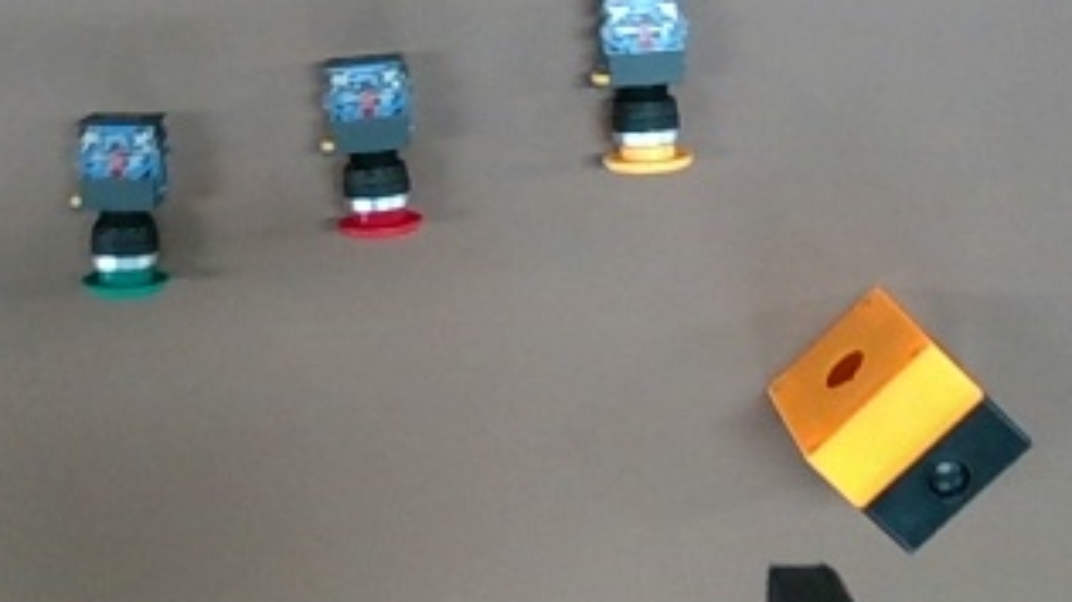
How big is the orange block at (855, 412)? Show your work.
Physical size ≈ 7.1 cm
Endpoints: (806, 459), (932, 340)
Apparent size = √((932 − 806)² + (459 − 340)²) = 173 px
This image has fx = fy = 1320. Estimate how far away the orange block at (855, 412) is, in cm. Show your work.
Depth = focal length × physical size ÷ apparent size = 1320 × 7.1 ÷ 173 = 54.2 cm
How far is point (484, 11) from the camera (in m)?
0.58
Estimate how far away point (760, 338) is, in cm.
61.1
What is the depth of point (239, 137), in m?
0.59
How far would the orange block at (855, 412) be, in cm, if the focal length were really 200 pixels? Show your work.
Depth = focal length × physical size ÷ apparent size = 200 × 7.1 ÷ 173 = 8.2 cm
